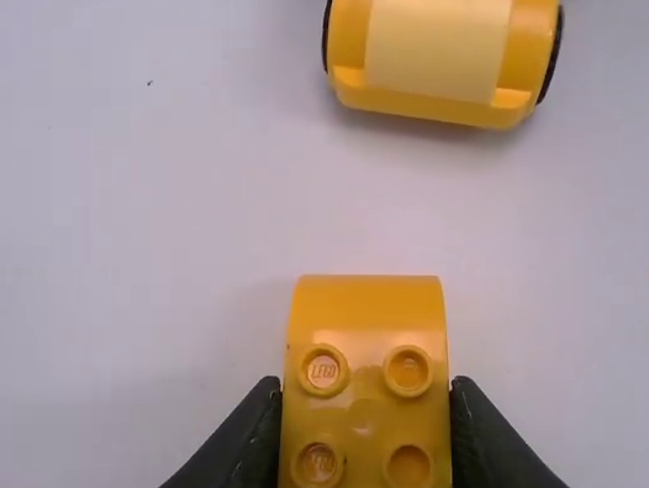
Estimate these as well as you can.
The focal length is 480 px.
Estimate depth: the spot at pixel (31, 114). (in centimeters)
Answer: 15.7 cm
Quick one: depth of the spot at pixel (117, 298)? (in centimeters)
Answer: 13.0 cm
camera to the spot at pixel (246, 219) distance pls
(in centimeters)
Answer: 13.5 cm
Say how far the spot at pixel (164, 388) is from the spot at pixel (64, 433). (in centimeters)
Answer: 2.5 cm
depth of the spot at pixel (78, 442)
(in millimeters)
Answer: 118 mm
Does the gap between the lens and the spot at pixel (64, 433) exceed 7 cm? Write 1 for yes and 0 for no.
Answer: 1
